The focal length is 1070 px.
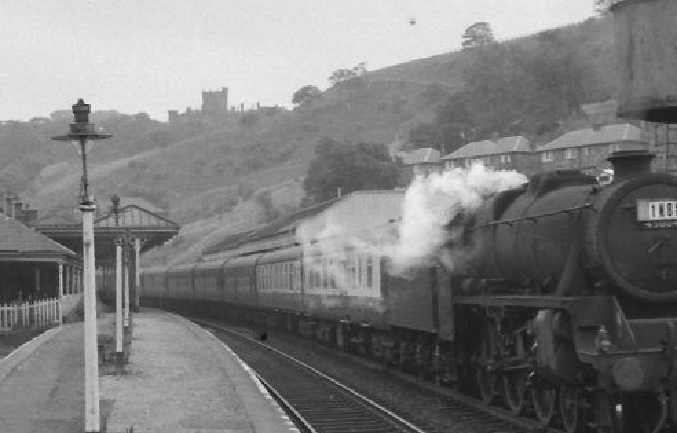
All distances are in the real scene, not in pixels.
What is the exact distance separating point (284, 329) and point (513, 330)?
77.1ft

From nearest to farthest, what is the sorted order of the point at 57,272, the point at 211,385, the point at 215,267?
the point at 211,385 → the point at 57,272 → the point at 215,267

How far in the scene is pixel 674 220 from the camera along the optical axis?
1114 centimetres

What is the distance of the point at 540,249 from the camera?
481 inches

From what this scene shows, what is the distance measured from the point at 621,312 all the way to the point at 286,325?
2505 centimetres

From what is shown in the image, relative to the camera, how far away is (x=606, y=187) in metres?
11.3

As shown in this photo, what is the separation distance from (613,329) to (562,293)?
2.58ft

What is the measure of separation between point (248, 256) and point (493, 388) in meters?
27.9

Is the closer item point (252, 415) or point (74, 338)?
point (252, 415)

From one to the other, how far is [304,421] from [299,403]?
8.77 ft

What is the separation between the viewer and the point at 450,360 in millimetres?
16227

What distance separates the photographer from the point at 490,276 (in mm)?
14567

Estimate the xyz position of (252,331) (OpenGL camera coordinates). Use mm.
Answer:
(-3130, -4227, -39333)

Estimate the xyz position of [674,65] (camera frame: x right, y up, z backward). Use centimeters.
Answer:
(426, 192, -1340)

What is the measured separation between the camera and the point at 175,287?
61812mm

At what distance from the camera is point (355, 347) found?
2524cm

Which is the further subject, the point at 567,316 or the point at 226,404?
the point at 226,404

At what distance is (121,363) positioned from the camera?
66.5ft

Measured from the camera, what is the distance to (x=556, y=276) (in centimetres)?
1194

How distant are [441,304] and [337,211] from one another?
892 inches

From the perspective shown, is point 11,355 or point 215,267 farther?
point 215,267

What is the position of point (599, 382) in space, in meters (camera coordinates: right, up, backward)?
(2.60, -1.66, -10.51)

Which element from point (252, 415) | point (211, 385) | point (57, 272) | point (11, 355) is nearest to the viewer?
point (252, 415)
